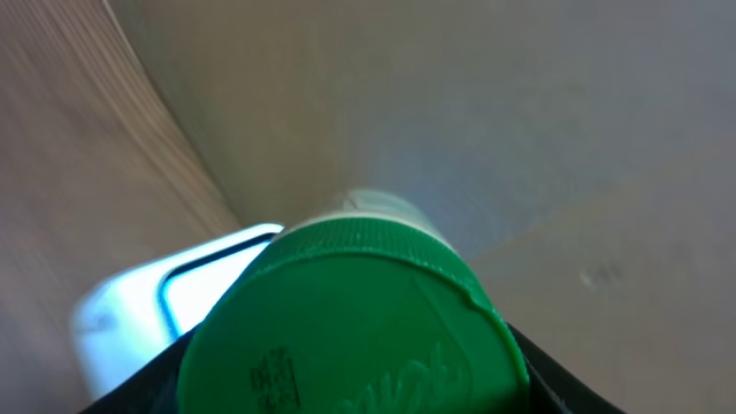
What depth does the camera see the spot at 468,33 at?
The photo places the spot at 468,33 at a depth of 20.7 centimetres.
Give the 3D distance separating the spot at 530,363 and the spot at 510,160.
A straight line from the spot at 530,363 to the spot at 510,160 would be 16.2 centimetres long.
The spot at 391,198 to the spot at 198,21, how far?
As the crow flies, the spot at 391,198 to the spot at 198,21 is 24.5 centimetres.
